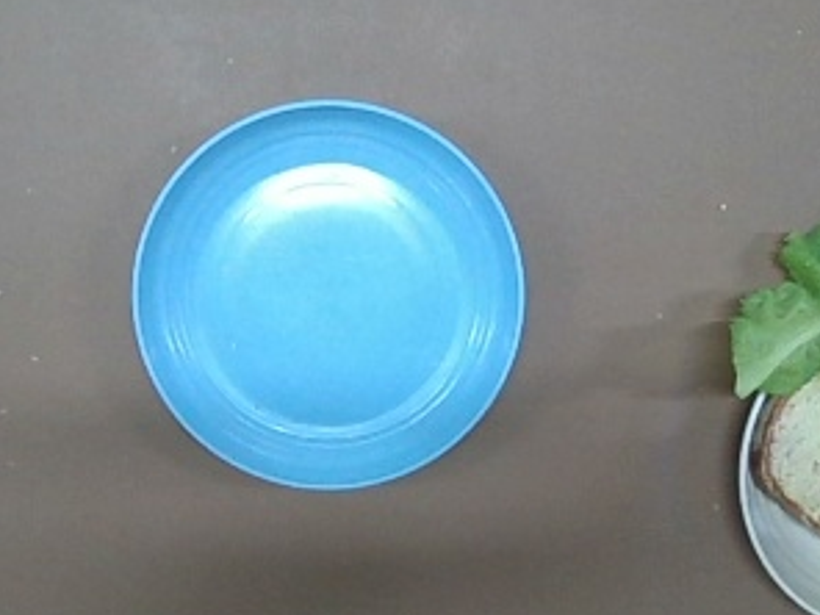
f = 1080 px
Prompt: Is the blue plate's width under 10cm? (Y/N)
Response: N.

